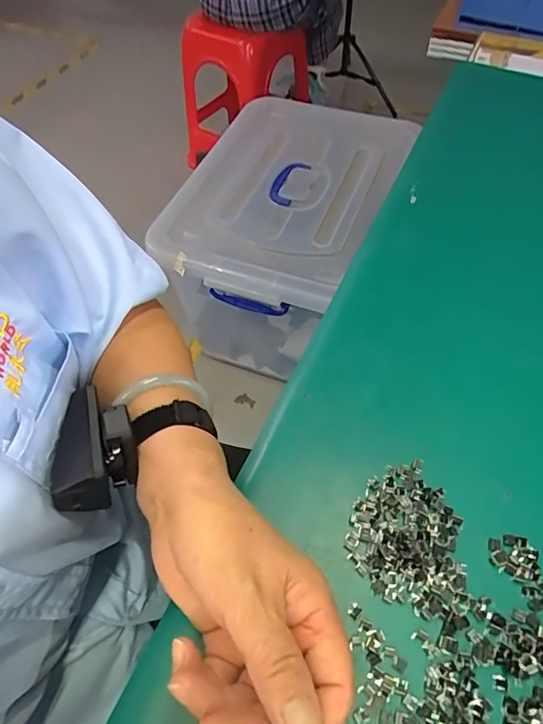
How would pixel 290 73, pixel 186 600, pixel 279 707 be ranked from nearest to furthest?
pixel 279 707
pixel 186 600
pixel 290 73

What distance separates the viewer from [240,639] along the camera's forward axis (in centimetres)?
19.4

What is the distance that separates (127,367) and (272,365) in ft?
2.89

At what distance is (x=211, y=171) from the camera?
1090 millimetres

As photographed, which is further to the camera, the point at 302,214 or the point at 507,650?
the point at 302,214

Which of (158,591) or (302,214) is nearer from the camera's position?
(158,591)

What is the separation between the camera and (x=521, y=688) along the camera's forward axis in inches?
9.85

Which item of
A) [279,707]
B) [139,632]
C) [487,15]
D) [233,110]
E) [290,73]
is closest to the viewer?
[279,707]

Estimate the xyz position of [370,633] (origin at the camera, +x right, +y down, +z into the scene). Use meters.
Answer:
(0.055, 0.151, 0.263)

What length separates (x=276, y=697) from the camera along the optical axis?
0.18 m

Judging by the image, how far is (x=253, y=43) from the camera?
1.35m

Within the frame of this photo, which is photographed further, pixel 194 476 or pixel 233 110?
pixel 233 110

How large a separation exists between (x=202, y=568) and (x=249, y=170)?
1.05 meters

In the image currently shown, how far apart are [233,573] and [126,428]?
0.10m

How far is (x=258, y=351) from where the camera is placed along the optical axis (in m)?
1.18

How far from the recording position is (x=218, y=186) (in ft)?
3.54

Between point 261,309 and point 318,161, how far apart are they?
39.3 cm

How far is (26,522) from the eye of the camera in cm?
22.6

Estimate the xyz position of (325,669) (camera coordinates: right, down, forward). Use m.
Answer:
(0.023, 0.129, 0.198)

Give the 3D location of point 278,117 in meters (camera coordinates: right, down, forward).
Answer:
(0.018, -0.622, 1.206)

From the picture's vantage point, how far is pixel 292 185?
3.429ft

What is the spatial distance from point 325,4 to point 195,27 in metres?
0.40

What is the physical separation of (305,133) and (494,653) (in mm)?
1148
